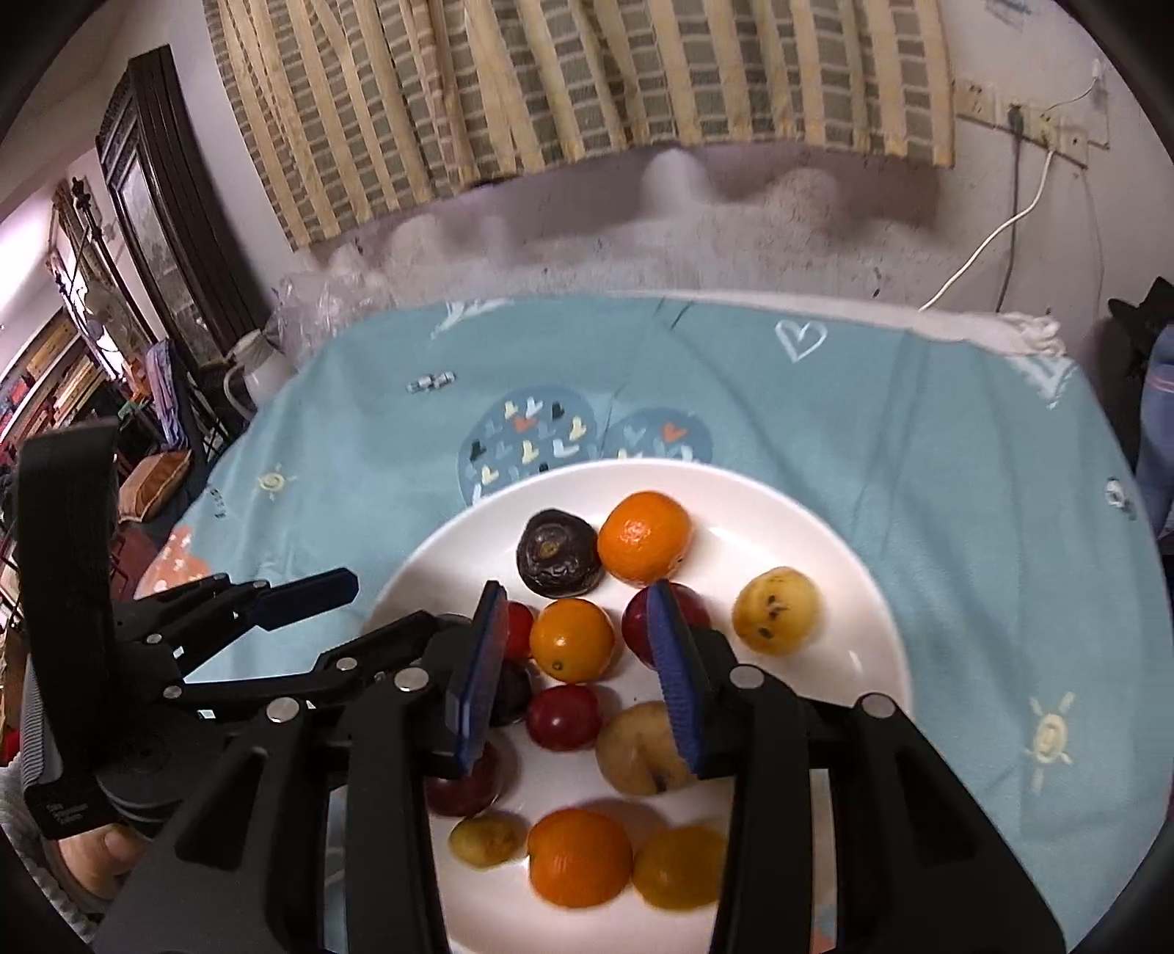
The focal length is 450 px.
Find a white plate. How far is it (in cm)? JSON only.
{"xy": [752, 528], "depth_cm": 20.5}
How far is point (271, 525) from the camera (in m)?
0.325
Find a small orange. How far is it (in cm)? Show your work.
Pixel: (572, 637)
Endpoints: (530, 640), (614, 640)
Apparent size = 614 - 530 = 84 px
Actual size: about 3.6 cm
Depth = focal length * actual size / apparent size = 450 * 3.6 / 84 = 19.3 cm
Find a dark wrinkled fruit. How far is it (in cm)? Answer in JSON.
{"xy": [515, 693], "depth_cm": 17.9}
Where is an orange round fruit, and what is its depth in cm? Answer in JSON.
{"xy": [580, 853], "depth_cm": 11.3}
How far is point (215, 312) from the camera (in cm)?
98.7
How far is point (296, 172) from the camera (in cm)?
74.7
